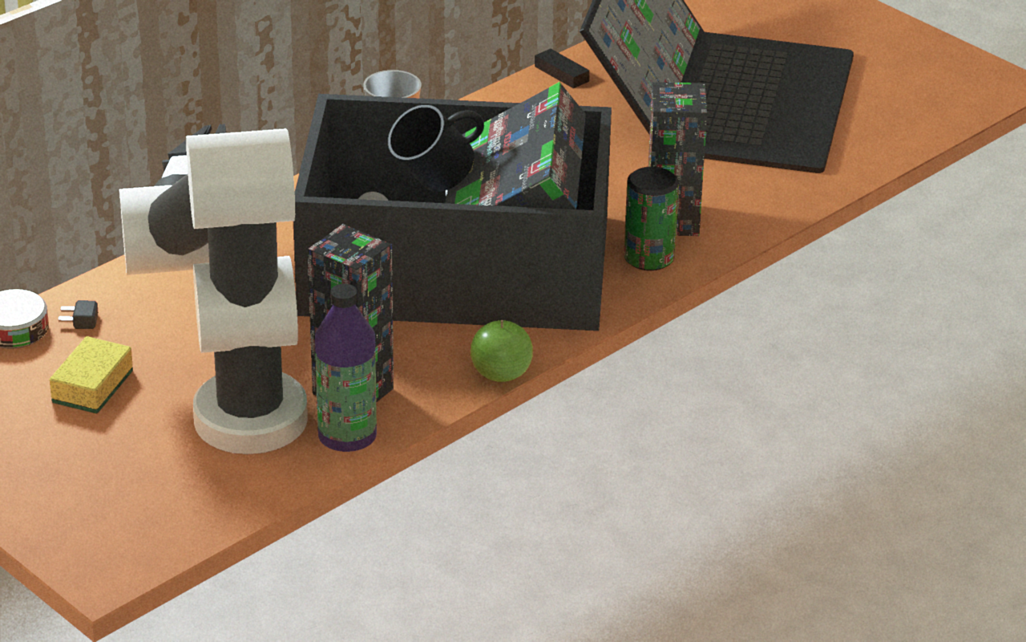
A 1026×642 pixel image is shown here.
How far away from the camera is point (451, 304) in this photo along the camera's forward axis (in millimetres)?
3502

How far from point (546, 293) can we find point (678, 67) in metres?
0.632

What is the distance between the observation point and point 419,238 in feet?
11.314

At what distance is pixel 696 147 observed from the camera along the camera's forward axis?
361.0cm

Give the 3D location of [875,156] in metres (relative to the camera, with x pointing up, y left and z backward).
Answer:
(0.225, -0.497, -3.857)

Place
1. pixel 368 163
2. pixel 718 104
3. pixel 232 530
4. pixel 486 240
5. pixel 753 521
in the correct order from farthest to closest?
pixel 753 521 → pixel 718 104 → pixel 368 163 → pixel 486 240 → pixel 232 530

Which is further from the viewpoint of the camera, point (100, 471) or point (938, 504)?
point (938, 504)

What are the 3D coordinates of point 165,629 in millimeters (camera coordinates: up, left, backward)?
(-445, 502, -4059)

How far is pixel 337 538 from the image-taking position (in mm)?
4234

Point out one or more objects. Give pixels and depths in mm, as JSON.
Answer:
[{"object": "bottle", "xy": [345, 375], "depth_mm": 3238}, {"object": "sponge", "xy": [91, 375], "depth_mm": 3358}]

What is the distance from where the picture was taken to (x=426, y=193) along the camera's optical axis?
3704 mm

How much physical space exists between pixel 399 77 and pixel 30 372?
72.5 centimetres

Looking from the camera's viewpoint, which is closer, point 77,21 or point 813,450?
point 77,21

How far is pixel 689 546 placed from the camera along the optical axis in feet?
13.871

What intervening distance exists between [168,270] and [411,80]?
616 mm

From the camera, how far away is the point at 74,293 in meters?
3.562

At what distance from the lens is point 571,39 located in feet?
15.218

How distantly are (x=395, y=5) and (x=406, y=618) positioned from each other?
3.082 feet
